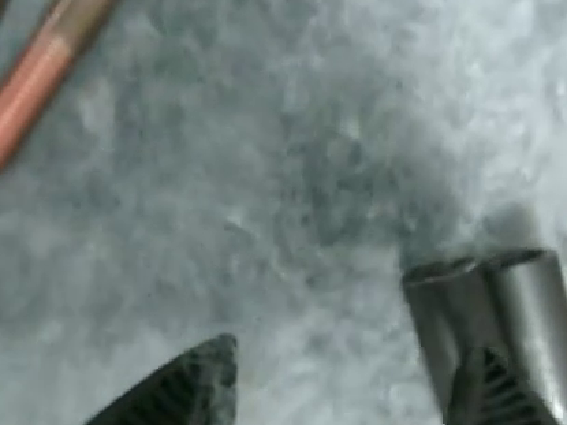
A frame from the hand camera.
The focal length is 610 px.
Where along the depth axis is the surface at (209,86), counting from the camera?
14.2 centimeters
how far is the surface at (554,19) from the surface at (522,323) in real life
7.9 centimeters
Please identify which of the surface at (522,323) and the surface at (554,19) is nearest the camera.
the surface at (522,323)
Give an estimate of the distance between the surface at (64,0) and the surface at (290,163).
5.9 centimeters
Camera-to-surface at (64,0) range?
12.9 centimeters
camera to the surface at (290,163) distance pls
14.4 centimeters
